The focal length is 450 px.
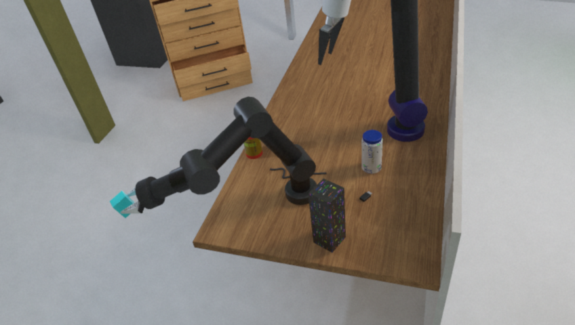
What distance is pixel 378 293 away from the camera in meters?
1.860

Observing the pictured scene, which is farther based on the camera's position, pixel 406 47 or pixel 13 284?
pixel 13 284

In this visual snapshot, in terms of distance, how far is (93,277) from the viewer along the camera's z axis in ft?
6.811

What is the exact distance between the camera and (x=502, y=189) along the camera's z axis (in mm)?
2218

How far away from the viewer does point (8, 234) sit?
7.678 ft

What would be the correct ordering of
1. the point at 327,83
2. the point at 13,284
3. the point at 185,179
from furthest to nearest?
the point at 13,284, the point at 327,83, the point at 185,179

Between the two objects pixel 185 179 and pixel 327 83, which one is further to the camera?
pixel 327 83

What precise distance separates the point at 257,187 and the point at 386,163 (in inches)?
17.29

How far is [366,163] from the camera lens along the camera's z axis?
1.461 m

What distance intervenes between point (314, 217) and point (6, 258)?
1.795 meters

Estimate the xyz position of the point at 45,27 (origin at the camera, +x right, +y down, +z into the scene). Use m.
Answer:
(-1.266, -0.709, 2.367)

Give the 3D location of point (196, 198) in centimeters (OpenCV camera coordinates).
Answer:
(-48.0, 18.9, 239.7)

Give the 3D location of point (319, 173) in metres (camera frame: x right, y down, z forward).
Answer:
(0.105, 0.037, 1.507)

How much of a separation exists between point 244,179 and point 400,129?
0.573m

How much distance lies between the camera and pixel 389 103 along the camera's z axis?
5.237 feet

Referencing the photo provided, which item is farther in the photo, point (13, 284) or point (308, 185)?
point (13, 284)

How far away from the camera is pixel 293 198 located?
139.8 centimetres

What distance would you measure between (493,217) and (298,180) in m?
1.206

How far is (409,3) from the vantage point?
1.281 m

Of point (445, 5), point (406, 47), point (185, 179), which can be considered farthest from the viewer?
point (445, 5)

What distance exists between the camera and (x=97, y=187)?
2543mm

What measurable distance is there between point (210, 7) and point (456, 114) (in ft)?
6.397

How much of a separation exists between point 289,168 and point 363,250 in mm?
317
